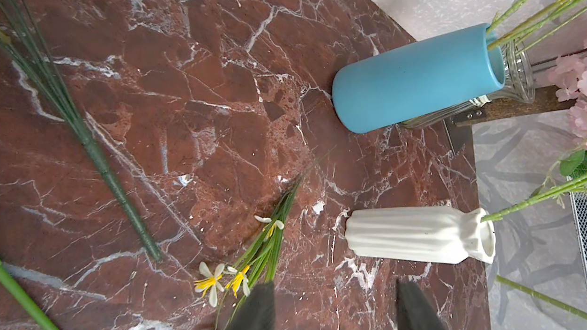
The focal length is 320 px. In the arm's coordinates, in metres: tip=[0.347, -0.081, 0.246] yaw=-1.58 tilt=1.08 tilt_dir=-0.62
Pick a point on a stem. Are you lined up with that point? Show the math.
Stem: at (8, 282)
Spot straight below the gripper: (117, 262)
Offset right in the picture ~ -0.060 m
Offset up in the picture ~ -0.008 m
Picture right, in the arm's axes = (cos(yaw), sin(yaw)) = (cos(-1.58), sin(-1.58)) = (-0.009, -1.000)
Picture up, in the arm's axes = (-sin(yaw), cos(yaw)) = (1.000, -0.009)
Move = offset right * picture right + offset up * picture up = -0.060 * (-0.009, -1.000) + (-0.008) * (1.000, -0.009) = (-0.007, 0.060) m
Goal = tip + move = (0.347, -0.081) + (-0.007, 0.060) = (0.340, -0.021) m
Length of the move = sqrt((-0.007)**2 + 0.060**2) = 0.060 m
Lined up (within 0.02 m)? 0.060 >= 0.02, so no
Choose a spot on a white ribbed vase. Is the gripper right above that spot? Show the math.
White ribbed vase: at (439, 233)
Spot straight below the gripper: (117, 262)
Offset right in the picture ~ 0.265 m
Offset up in the picture ~ 0.020 m
Picture right, in the arm's axes = (cos(yaw), sin(yaw)) = (cos(-1.58), sin(-1.58)) = (-0.009, -1.000)
Picture up, in the arm's axes = (-sin(yaw), cos(yaw)) = (1.000, -0.009)
Move = offset right * picture right + offset up * picture up = 0.265 * (-0.009, -1.000) + 0.020 * (1.000, -0.009) = (0.018, -0.265) m
Goal = tip + move = (0.347, -0.081) + (0.018, -0.265) = (0.365, -0.346) m
Length of the move = sqrt(0.018**2 + (-0.265)**2) = 0.266 m
Lined up (within 0.02 m)? 0.266 >= 0.02, so no
